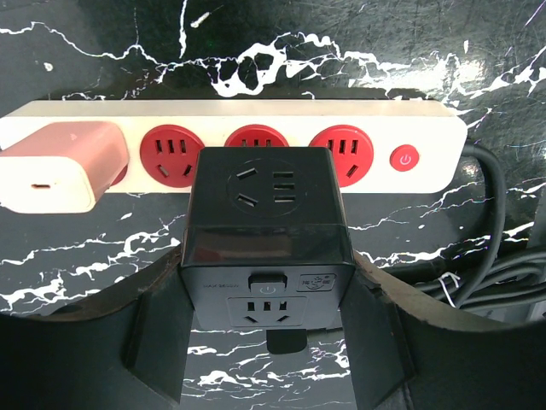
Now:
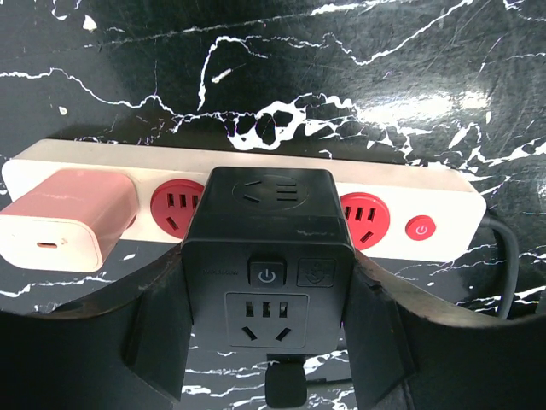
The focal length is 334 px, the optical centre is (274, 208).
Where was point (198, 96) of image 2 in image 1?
[179, 42]
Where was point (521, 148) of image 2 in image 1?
[501, 77]
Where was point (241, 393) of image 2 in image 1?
[245, 351]
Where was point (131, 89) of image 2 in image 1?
[113, 39]
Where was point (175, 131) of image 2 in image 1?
[160, 81]
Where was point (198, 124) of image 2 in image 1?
[181, 72]
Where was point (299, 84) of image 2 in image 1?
[277, 23]
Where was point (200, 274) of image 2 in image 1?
moved
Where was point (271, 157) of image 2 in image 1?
[256, 103]
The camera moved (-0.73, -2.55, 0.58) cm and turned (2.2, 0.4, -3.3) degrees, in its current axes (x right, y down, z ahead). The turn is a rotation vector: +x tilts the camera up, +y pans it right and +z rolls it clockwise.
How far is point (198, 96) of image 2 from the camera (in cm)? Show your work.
Same point in image 1: (179, 42)
Lens distortion: small
With the camera's turn undone = (179, 42) rotated by (-2.2, -0.4, 3.3) degrees = (187, 52)
Disparity in y = 52 − 96 = -44 px
Pixels from centre = 52 − 208 = -156 px
Depth = (focal length × move down − pixels from centre × move ahead) ÷ disparity = (334 × (-2.55) − (-156) × 0.58) ÷ (-44) = (-851.7 − (-90.48)) ÷ (-44) = -761.22 ÷ (-44) = 17.3 cm
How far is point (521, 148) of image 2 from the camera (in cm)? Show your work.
Same point in image 1: (501, 77)
Lens distortion: small
With the camera's turn undone = (501, 77) rotated by (-2.2, -0.4, 3.3) degrees = (501, 105)
Disparity in y = 105 − 148 = -43 px
Pixels from centre = 105 − 208 = -103 px
Depth = (focal length × move down − pixels from centre × move ahead) ÷ disparity = (334 × (-2.55) − (-103) × 0.58) ÷ (-43) = (-851.7 − (-59.74)) ÷ (-43) = -791.96 ÷ (-43) = 18.4 cm
